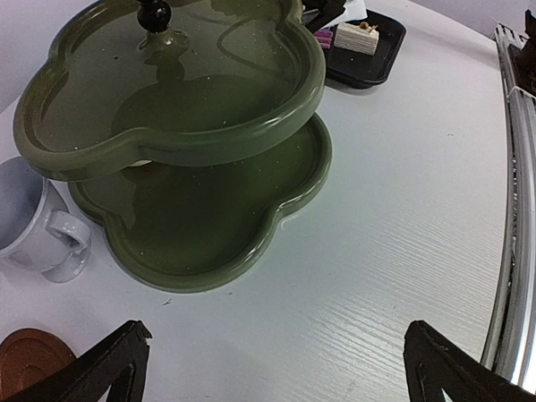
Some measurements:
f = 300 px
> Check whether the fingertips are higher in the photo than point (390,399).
yes
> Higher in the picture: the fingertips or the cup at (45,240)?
the cup at (45,240)
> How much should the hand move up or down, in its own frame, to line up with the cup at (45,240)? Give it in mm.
down: 22 mm
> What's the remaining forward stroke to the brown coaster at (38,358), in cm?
roughly 3.3 cm
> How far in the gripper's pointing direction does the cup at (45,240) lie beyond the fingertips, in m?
roughly 0.077 m
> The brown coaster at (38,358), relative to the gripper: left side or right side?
left
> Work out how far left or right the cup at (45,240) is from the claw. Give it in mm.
left: 167 mm
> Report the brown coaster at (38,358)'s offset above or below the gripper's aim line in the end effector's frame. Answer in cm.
down: 12.2 cm
